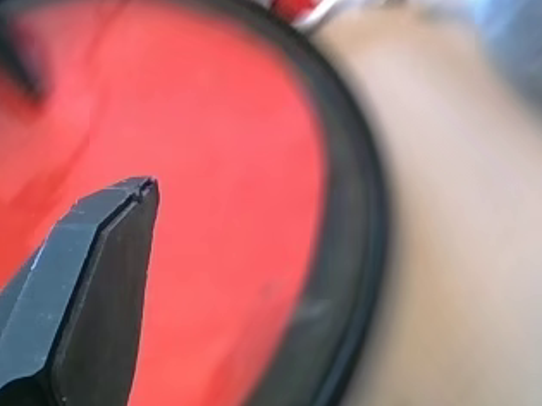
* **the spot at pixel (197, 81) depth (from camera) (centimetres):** 20.4
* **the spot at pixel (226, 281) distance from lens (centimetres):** 17.8
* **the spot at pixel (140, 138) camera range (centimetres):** 19.7
